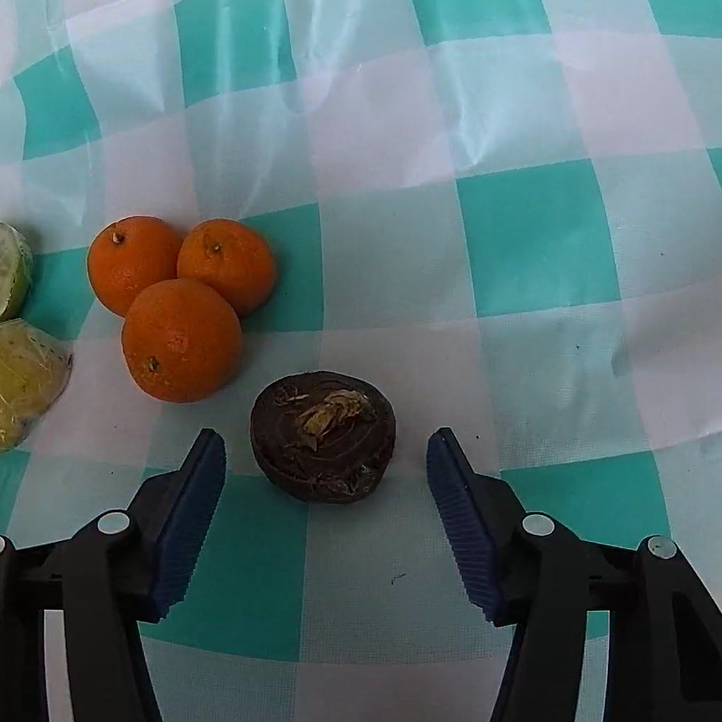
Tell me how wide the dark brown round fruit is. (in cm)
4.1

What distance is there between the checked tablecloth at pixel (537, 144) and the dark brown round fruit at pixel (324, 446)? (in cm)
13.8

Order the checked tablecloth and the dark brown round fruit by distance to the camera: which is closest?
dark brown round fruit

